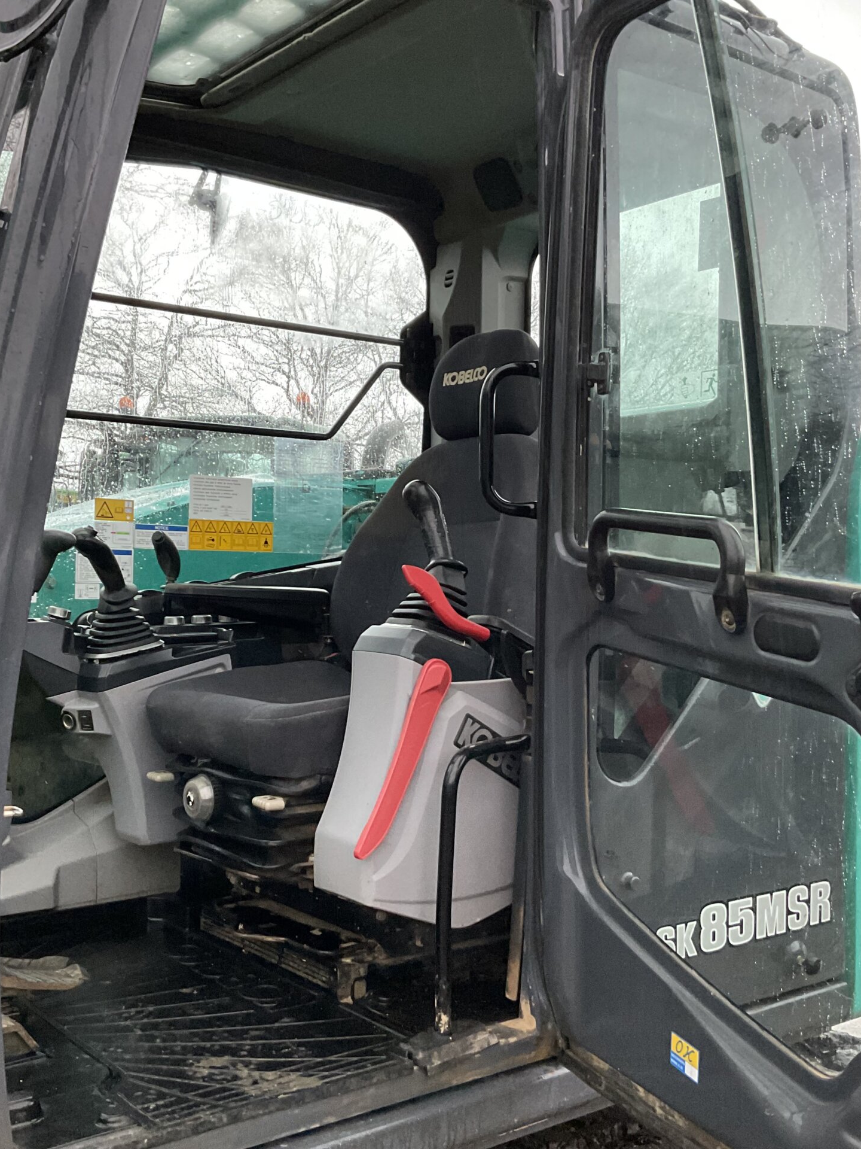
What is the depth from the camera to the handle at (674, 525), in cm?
163.5
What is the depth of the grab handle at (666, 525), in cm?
163.5
